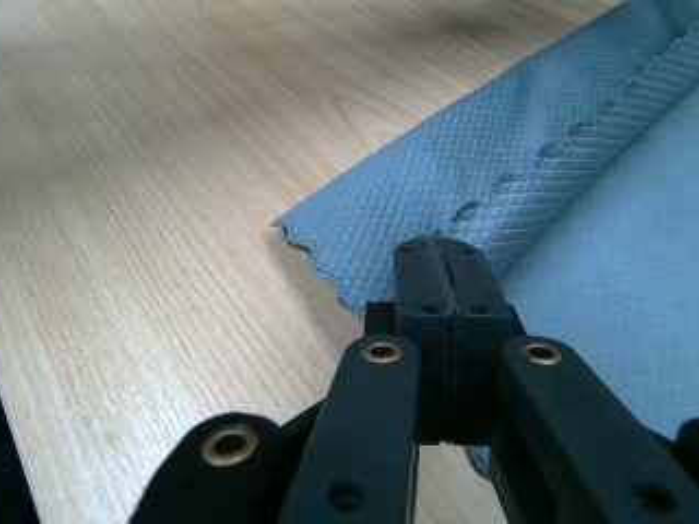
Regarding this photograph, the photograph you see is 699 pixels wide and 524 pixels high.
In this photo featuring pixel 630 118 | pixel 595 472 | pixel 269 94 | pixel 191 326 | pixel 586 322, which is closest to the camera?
pixel 595 472

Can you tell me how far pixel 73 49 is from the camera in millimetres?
239

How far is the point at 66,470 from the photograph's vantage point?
12.0 cm

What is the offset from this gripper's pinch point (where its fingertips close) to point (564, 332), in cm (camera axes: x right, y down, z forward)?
(3.5, 1.0, 0.5)

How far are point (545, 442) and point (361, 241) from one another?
0.07 meters

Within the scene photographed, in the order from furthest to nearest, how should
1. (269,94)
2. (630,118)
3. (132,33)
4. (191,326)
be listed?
(132,33) → (269,94) → (630,118) → (191,326)

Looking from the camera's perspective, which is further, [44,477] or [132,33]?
[132,33]

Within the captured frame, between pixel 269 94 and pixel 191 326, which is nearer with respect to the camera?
pixel 191 326

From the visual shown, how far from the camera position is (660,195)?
15.2cm

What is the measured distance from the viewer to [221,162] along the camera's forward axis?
179 millimetres

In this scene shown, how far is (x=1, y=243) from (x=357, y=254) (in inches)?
4.94

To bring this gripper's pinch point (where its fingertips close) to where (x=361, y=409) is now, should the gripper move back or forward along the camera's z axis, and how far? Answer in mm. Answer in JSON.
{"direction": "back", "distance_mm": 51}

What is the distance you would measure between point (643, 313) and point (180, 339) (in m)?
0.13

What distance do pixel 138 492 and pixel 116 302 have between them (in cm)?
5.7

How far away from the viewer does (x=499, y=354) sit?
7.3 cm

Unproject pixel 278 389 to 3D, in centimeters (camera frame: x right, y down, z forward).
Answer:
(-1.8, 3.3, 12.5)

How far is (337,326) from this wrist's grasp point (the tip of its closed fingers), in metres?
0.03

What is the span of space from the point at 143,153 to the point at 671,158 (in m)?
0.20

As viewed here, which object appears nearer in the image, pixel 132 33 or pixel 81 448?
pixel 81 448

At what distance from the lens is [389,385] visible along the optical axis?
6.4 centimetres

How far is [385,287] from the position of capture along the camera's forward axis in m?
0.12

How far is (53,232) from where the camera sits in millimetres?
167

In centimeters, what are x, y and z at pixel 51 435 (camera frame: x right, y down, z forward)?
(-7.4, 4.4, 12.5)

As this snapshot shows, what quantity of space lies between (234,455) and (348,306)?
63 millimetres

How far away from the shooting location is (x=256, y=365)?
0.426 ft

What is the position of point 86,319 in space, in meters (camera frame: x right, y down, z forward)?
(-0.076, 0.017, 0.145)

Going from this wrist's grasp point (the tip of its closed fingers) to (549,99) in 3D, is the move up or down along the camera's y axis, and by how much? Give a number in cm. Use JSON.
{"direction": "up", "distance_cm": 6.8}
